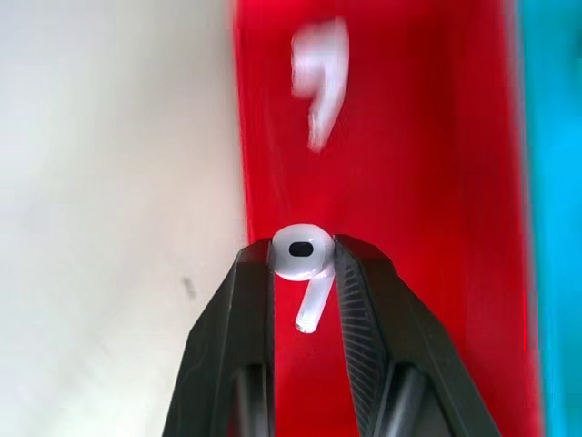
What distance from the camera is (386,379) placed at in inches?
2.29

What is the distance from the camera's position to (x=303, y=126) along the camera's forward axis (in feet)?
0.442

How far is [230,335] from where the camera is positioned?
62mm

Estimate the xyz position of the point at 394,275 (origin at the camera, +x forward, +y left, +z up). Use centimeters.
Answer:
(7.1, -2.2, -1.1)

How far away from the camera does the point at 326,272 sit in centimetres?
10.0

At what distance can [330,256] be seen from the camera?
0.097 metres

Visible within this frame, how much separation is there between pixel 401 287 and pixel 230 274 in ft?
0.112

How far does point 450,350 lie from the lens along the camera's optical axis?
0.059m

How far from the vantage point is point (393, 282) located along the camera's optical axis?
69 mm

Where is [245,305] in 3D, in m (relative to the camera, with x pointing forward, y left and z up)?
(0.066, 0.007, -0.016)

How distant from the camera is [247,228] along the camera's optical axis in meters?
0.134

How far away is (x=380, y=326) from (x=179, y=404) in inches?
1.36

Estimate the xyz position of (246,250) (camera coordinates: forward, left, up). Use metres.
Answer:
(0.085, 0.009, -0.008)

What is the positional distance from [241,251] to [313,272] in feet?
0.075

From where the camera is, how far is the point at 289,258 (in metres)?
0.097
